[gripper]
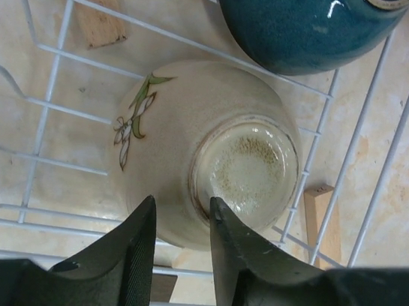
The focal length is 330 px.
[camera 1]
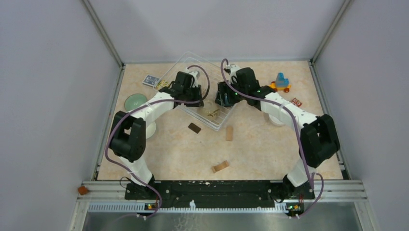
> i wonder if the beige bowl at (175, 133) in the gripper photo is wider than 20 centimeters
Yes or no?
no
